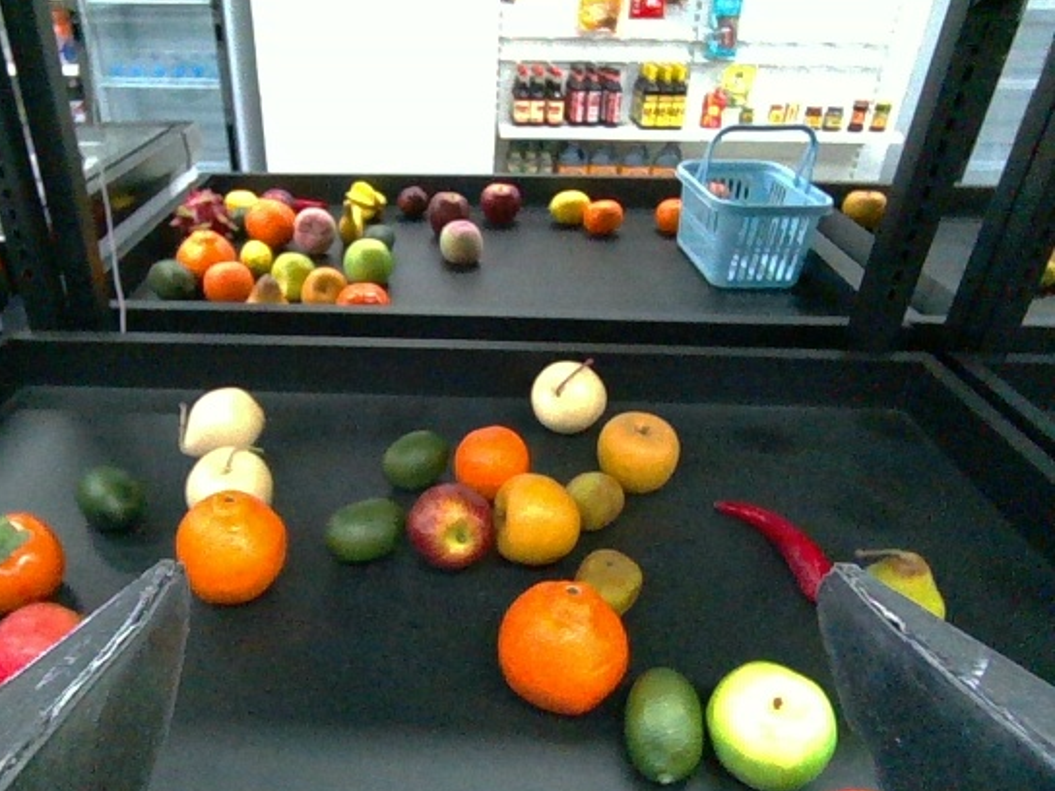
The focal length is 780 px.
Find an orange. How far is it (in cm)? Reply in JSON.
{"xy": [561, 646], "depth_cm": 56.0}
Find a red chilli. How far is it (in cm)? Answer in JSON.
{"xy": [774, 539], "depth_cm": 74.6}
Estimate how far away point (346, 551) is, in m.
0.708
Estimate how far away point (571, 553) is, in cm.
73.6
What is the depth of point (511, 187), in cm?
161.9
